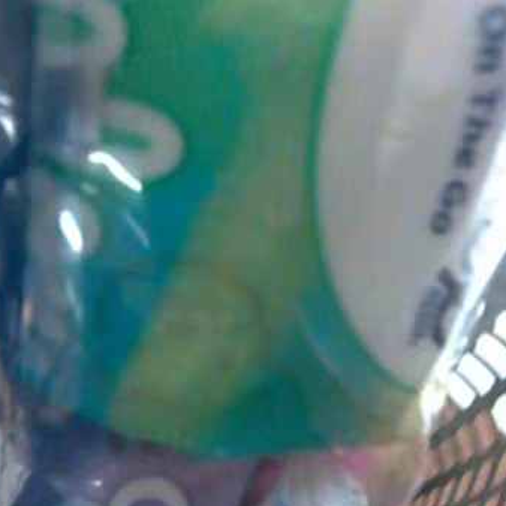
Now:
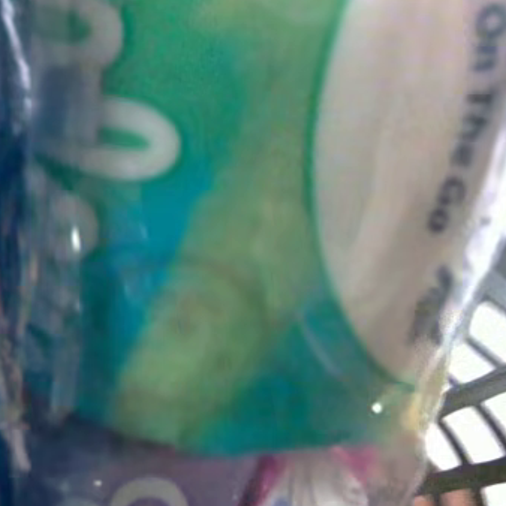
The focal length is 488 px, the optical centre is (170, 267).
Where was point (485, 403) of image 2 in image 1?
[475, 348]
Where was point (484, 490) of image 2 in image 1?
[492, 407]
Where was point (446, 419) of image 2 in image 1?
[459, 367]
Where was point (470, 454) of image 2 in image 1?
[481, 387]
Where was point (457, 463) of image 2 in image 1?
[475, 396]
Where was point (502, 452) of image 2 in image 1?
[495, 379]
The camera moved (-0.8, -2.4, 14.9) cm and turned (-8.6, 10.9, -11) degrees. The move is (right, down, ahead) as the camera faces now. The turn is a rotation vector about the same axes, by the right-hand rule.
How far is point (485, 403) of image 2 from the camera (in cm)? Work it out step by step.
Same point in image 1: (475, 348)
Lens distortion: small
With the camera's turn undone = (475, 348) rotated by (8.6, -10.9, 11) degrees = (343, 313)
Parallax in x = 343 - 485 = -142 px
Pixels from centre = 343 - 170 = 173 px
Depth = (focal length * move right - pixels from centre * move ahead) / parallax = (488 * (-0.8) - 173 * 14.9) / (-142) = (-390.4 - 2577.7) / (-142) = -2968.1 / (-142) = 20.9 cm
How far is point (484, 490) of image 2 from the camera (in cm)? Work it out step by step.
Same point in image 1: (492, 407)
Lens distortion: small
With the camera's turn undone = (492, 407) rotated by (8.6, -10.9, 11) degrees = (343, 364)
Parallax in x = 343 - 484 = -141 px
Pixels from centre = 343 - 170 = 173 px
Depth = (focal length * move right - pixels from centre * move ahead) / parallax = (488 * (-0.8) - 173 * 14.9) / (-141) = (-390.4 - 2577.7) / (-141) = -2968.1 / (-141) = 21.1 cm
